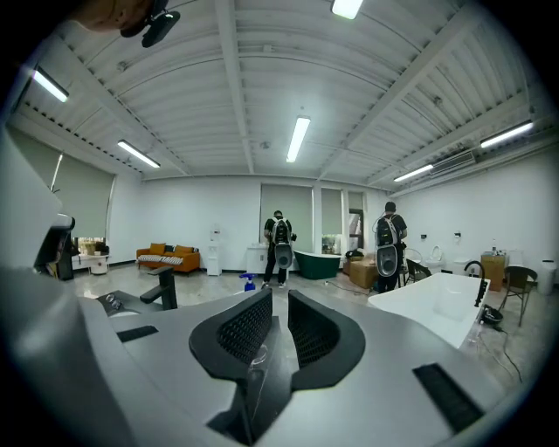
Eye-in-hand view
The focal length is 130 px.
<question>So how far is the spot at (390, 139) from the spot at (328, 116)? In metres, please.</question>
<answer>1.37 m</answer>
<question>Let me know the depth of the spot at (272, 186). In metres, please.</question>
<answer>3.74 m</answer>
<question>Can you see a black faucet? (Y/N)</question>
<answer>Y</answer>
